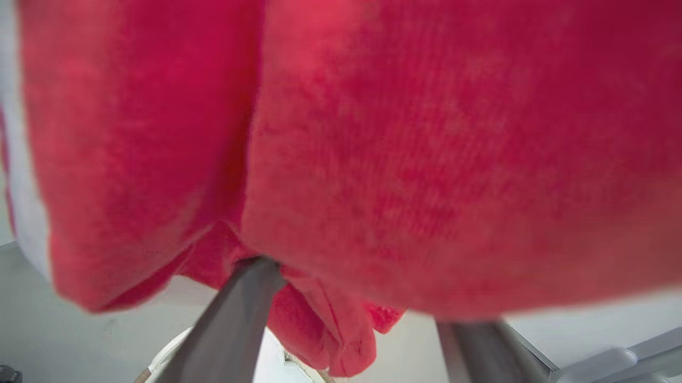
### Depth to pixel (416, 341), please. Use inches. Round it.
Its depth is about 25in.

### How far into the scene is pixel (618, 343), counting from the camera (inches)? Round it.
Close to 18in.

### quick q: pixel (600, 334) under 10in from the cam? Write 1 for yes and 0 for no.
0

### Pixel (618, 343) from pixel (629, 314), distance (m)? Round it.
They're about 0.07m apart.

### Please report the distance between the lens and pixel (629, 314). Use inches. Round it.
17in.

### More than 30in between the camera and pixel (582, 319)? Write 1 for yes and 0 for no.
0

